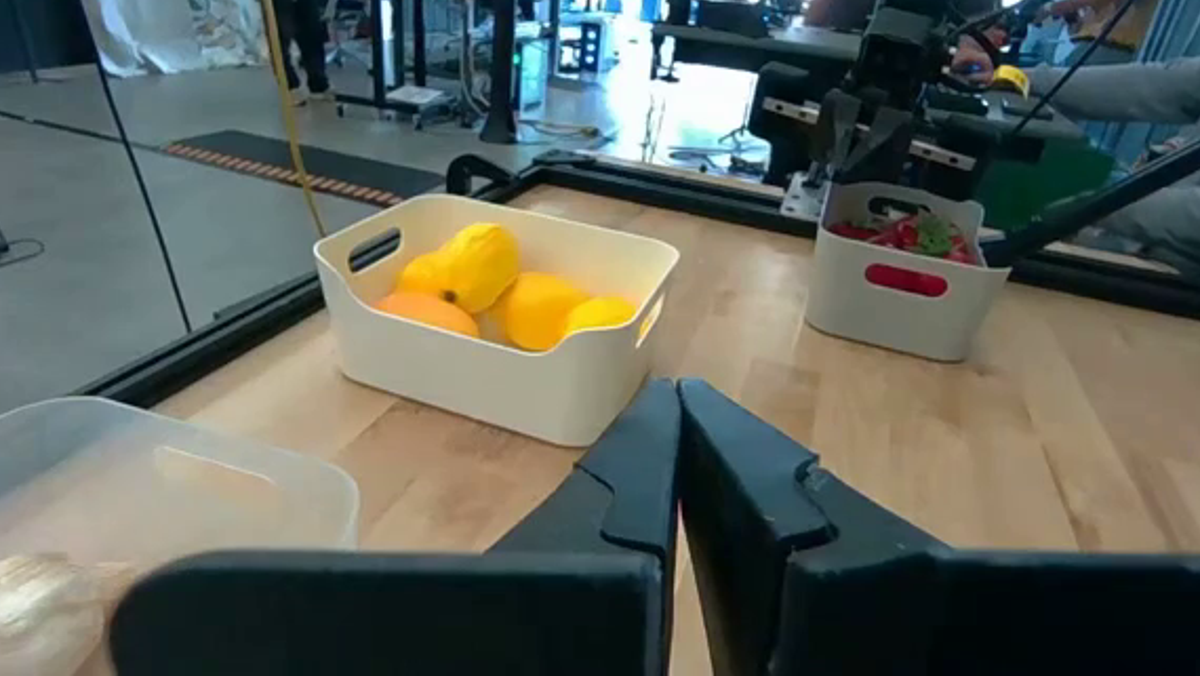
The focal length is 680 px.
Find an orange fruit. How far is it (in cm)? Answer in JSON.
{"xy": [426, 308], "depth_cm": 39.9}
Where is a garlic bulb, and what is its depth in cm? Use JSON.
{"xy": [24, 613], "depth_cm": 21.1}
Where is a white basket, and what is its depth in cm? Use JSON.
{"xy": [556, 392], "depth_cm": 36.2}
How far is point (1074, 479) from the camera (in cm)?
40.0
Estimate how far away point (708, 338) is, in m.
0.511
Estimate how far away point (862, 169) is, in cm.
50.5
